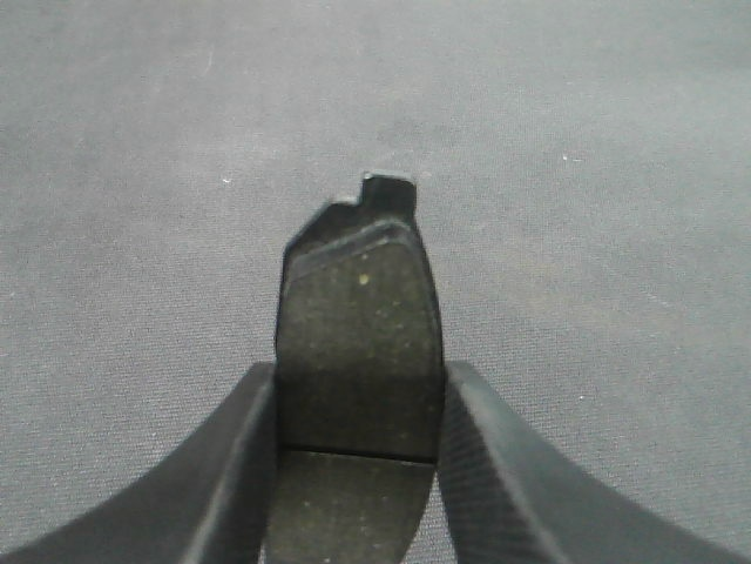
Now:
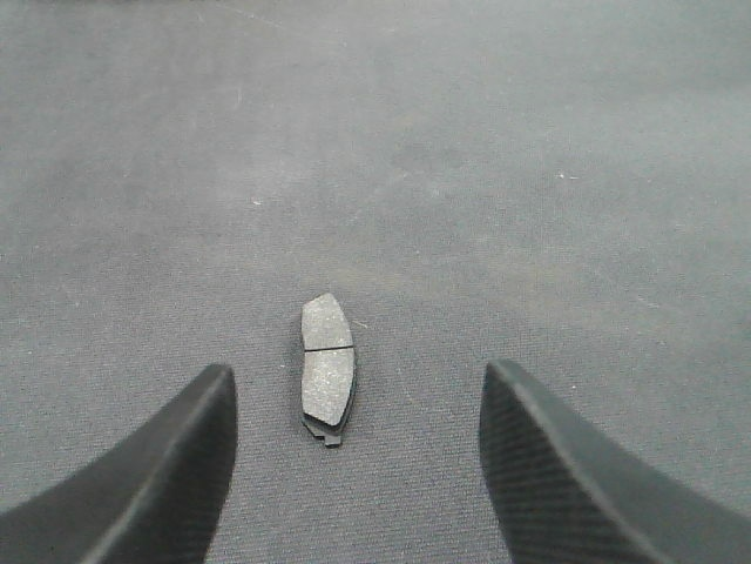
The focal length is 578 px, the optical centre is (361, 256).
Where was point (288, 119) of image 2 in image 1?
[263, 88]
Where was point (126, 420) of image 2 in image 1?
[64, 433]
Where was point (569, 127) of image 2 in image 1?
[572, 105]
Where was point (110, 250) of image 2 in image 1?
[55, 232]
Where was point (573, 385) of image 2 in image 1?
[580, 396]
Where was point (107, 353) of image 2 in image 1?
[45, 352]
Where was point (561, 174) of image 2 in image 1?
[564, 156]
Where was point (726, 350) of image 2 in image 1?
[748, 357]
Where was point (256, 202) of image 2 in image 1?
[225, 180]
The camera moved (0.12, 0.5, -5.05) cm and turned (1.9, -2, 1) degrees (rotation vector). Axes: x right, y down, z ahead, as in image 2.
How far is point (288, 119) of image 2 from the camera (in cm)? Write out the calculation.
In image 1: (263, 88)
Lens distortion: small
With the camera's turn undone = (263, 88) rotated by (-1.9, 2, -1) degrees = (282, 111)
Disparity in y = 111 - 119 = -8 px, too small to triangulate
Depth ~ 58.9 cm
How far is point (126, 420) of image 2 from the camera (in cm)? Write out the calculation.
In image 1: (64, 433)
Lens distortion: small
With the camera's turn undone = (64, 433) rotated by (-1.9, 2, -1) degrees = (89, 456)
Disparity in x = 89 - 126 = -37 px
Pixels from centre = 89 - 361 = -272 px
Depth = (focal length * move right - pixels from centre * move ahead) / disparity = (578 * 0.12 - (-272) * (-5.05)) / (-37) = (69.36 - 1373.6) / (-37) = -1304.24 / (-37) = 35.2 cm
